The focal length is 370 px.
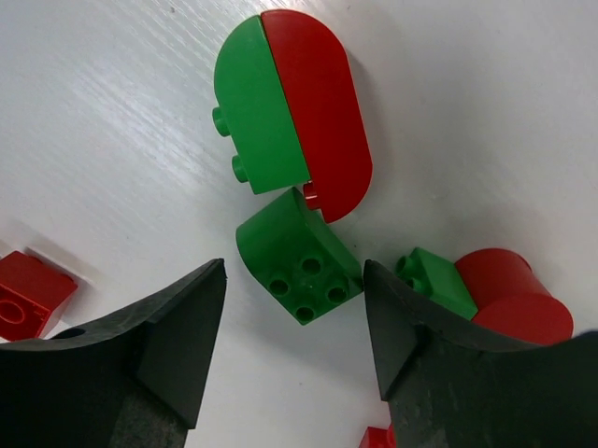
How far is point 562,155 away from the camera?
13.4cm

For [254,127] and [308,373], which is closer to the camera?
[254,127]

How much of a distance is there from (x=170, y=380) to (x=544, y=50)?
15.1 centimetres

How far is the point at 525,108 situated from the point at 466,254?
6.1cm

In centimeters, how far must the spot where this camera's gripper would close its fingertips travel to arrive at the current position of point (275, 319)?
4.2

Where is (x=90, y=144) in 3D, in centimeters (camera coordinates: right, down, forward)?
(-8.7, -3.1, 14.5)

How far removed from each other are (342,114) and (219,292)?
0.079m

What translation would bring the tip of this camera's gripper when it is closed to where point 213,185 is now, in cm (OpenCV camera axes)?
(-3.2, -3.4, 0.0)

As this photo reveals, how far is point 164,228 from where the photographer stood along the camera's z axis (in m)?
0.160

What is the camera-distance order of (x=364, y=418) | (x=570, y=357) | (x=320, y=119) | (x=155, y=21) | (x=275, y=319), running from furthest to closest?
(x=364, y=418) > (x=275, y=319) > (x=155, y=21) > (x=320, y=119) > (x=570, y=357)

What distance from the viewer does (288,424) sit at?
0.700 feet

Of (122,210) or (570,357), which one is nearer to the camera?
(570,357)

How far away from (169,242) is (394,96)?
0.112m

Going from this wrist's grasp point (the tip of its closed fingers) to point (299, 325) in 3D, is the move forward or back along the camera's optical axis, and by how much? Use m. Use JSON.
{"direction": "forward", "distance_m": 0.030}

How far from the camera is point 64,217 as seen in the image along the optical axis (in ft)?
0.530

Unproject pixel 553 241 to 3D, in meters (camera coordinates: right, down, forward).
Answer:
(0.102, 0.008, 0.150)

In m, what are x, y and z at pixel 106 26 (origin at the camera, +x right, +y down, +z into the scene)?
(-0.070, -0.068, 0.126)

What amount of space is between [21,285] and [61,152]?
2.39 inches

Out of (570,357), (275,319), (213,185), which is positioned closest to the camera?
(570,357)

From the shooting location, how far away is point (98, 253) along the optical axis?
16.9 cm

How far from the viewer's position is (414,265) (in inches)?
5.82

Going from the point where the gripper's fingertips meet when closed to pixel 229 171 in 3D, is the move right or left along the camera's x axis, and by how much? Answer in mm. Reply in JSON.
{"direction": "left", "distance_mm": 25}

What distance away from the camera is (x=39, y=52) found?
131 millimetres

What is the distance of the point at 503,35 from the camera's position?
119 millimetres

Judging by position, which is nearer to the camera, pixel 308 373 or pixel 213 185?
pixel 213 185

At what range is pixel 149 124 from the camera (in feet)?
0.460

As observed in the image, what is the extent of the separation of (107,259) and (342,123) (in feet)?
0.428
